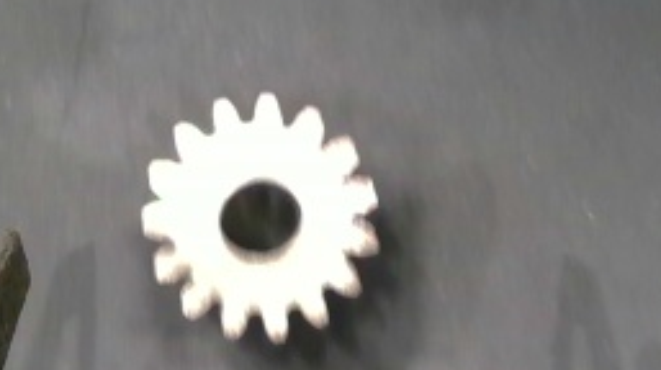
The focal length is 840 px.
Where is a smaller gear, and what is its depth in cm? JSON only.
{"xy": [255, 214], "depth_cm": 16.1}
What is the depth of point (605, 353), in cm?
18.2
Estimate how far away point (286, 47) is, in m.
0.17
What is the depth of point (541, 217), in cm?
17.9
